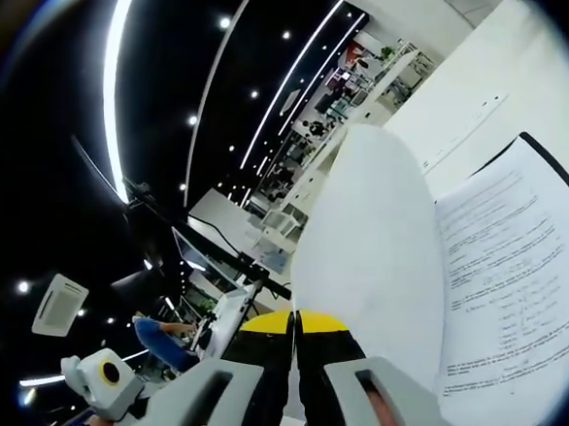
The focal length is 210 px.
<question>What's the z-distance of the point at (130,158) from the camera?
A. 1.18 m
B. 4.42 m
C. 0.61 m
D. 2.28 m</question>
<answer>D</answer>
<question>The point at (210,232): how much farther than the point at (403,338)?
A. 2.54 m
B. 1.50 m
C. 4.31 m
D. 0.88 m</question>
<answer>C</answer>
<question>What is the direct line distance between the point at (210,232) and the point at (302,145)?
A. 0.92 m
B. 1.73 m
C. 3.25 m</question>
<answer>C</answer>
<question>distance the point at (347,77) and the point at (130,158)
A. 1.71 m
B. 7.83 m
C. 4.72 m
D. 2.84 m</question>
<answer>C</answer>
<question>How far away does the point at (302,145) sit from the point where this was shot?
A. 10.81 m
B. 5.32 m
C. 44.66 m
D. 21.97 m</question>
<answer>B</answer>
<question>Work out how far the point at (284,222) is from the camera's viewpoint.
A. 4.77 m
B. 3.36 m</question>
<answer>B</answer>
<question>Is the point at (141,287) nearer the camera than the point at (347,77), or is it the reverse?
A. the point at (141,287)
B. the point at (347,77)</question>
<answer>A</answer>
